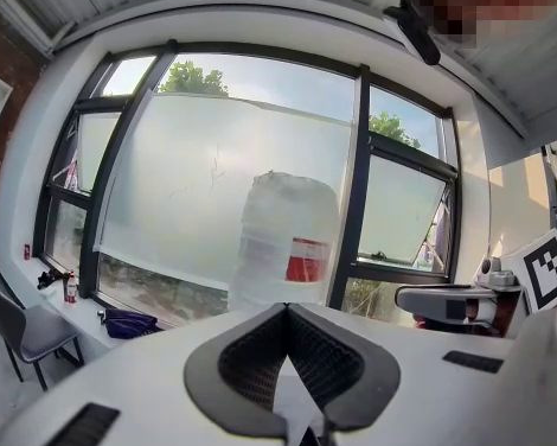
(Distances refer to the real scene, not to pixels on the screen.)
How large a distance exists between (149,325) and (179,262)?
1.459ft

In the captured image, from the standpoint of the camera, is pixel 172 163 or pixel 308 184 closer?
pixel 308 184

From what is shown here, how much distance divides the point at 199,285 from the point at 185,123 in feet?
3.576

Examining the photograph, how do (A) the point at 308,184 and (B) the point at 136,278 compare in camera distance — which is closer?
(A) the point at 308,184

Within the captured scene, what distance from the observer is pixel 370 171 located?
1.083 m

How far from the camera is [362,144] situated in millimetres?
997

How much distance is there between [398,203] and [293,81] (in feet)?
3.919

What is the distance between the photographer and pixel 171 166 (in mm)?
1068

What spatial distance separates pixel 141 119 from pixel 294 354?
5.649 feet

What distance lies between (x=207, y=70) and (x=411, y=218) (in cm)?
195.9

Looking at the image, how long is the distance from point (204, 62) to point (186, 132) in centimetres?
73.2

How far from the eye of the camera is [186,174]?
1064 millimetres

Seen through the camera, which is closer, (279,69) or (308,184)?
(308,184)

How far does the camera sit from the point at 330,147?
1.084 meters

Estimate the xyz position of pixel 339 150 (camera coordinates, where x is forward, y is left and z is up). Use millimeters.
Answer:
(1084, -400, 483)

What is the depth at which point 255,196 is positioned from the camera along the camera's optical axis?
0.432 metres

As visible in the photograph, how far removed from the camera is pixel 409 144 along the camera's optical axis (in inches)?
44.26

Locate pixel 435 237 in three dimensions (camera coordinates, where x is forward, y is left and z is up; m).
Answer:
(1.141, -1.258, -0.135)

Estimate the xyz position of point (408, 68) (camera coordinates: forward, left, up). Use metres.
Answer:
(0.910, -1.005, 1.218)

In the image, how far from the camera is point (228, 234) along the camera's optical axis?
3.412 ft

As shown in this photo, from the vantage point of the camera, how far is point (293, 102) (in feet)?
3.632
